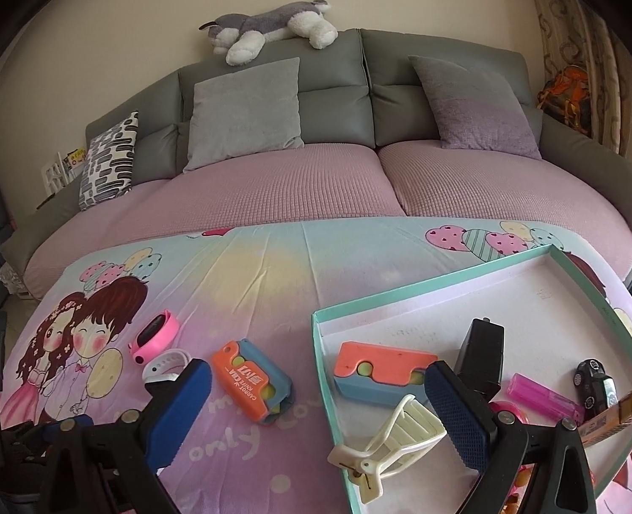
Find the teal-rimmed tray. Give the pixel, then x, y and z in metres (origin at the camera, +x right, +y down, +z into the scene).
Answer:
(439,282), at (0.105, 0.019, 0.204)

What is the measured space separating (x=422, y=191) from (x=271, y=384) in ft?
1.405

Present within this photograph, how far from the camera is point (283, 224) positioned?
1.228ft

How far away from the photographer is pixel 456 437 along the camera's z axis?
66 millimetres

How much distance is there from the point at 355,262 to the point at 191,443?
235 mm

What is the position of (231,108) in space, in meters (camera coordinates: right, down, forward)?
(-0.271, -0.490, 0.720)

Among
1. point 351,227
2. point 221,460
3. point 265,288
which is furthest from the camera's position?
point 351,227

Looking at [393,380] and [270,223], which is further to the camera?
[270,223]

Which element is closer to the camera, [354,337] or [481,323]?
[481,323]

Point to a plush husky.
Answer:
[268,22]

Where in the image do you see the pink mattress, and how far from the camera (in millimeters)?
[268,190], 497 millimeters

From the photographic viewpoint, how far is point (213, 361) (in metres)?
0.182

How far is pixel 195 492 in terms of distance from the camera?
11.0 centimetres

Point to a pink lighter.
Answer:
(540, 395)

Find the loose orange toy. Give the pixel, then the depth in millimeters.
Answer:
(251, 385), 163 millimeters

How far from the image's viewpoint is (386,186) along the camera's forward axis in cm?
51.3

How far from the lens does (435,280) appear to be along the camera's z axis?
202 millimetres

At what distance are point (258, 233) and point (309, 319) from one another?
0.582 feet

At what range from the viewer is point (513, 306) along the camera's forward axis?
193 mm

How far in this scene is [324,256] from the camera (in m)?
0.293

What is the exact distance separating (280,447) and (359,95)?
99.4 centimetres

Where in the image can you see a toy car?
(592,382)

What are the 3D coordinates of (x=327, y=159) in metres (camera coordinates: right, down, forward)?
(0.029, -0.246, 0.624)
